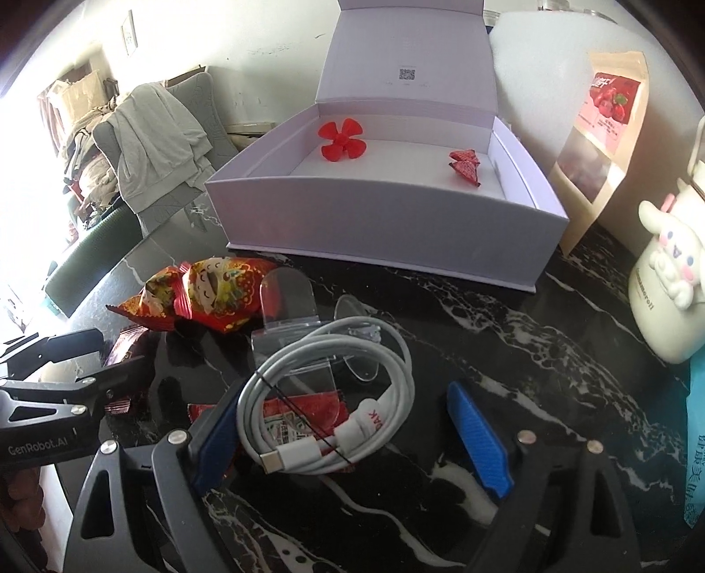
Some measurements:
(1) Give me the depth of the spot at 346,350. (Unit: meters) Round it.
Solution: 0.11
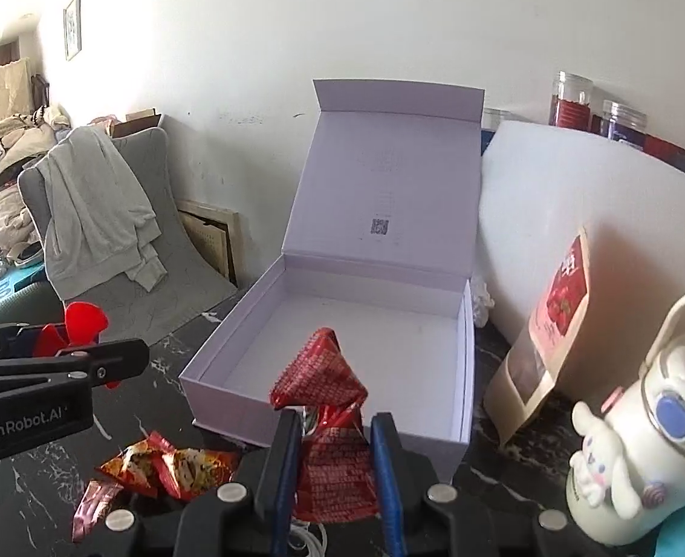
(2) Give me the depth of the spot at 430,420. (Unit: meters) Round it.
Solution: 0.30
